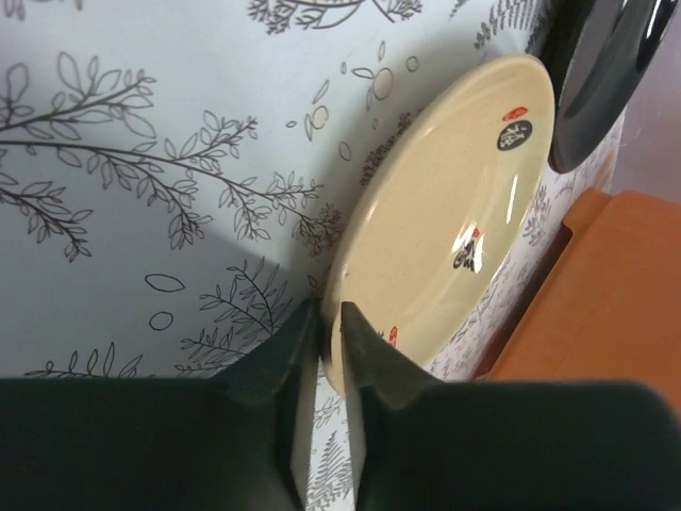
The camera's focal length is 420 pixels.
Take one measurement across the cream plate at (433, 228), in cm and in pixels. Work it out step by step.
Real span ≈ 14.0 cm
Edges: (335, 388), (535, 59)
Apparent span = √((535 − 335)² + (388 − 59)²) = 385 px
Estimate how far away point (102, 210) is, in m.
0.082
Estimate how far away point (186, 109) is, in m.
0.085
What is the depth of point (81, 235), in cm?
8.2
